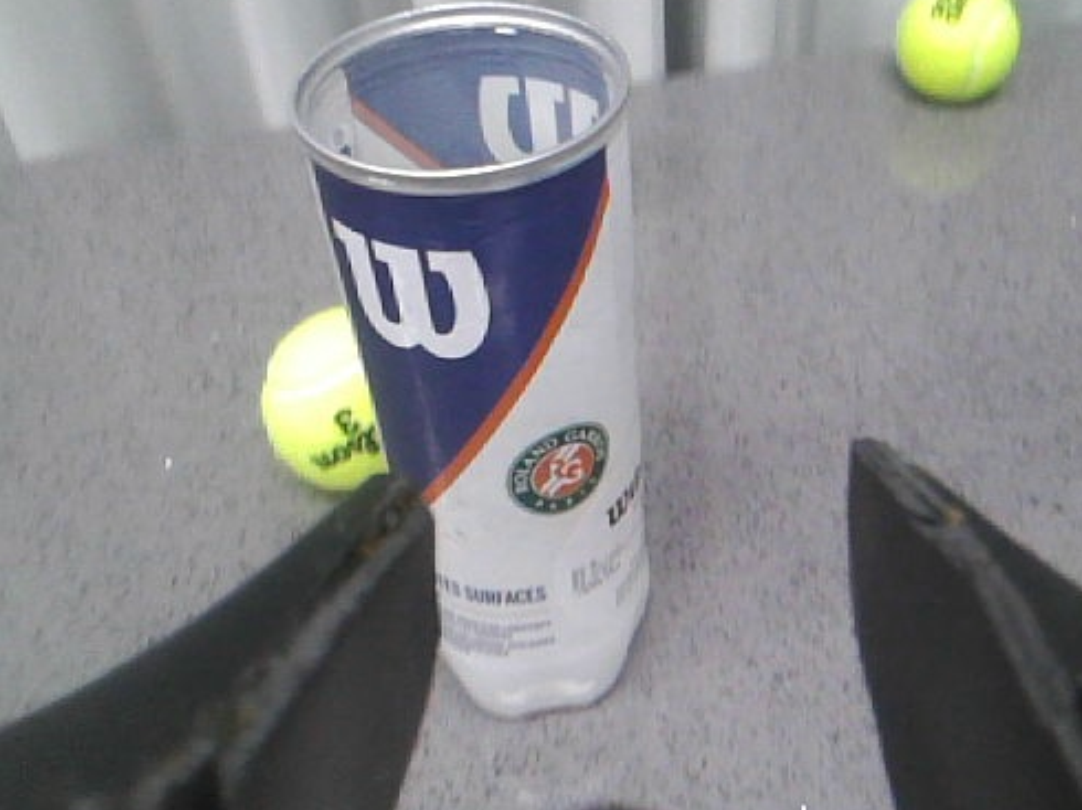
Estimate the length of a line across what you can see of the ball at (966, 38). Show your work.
Real size ≈ 6.5 cm
Endpoints: (897, 38), (1019, 38)
Size in pixels = 1019 − 897 = 122 px
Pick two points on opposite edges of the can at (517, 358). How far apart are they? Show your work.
Real size ≈ 6.5 cm
Endpoints: (366, 365), (635, 354)
Size in pixels = √((635 − 366)² + (365 − 354)²) = 269 px
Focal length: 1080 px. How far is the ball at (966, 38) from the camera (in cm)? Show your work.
Distance from the camera = focal length × real size ÷ size in pixels = 1080 × 6.5 ÷ 122 = 57.5 cm
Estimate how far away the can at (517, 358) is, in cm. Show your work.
Distance from the camera = focal length × real size ÷ size in pixels = 1080 × 6.5 ÷ 269 = 26.1 cm
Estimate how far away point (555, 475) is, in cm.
27.1
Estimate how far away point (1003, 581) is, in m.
0.09
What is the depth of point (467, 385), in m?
0.25
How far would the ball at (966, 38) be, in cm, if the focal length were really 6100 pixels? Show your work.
Distance from the camera = focal length × real size ÷ size in pixels = 6100 × 6.5 ÷ 122 = 325.0 cm
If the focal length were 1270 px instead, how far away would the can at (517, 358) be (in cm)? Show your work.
Distance from the camera = focal length × real size ÷ size in pixels = 1270 × 6.5 ÷ 269 = 30.7 cm
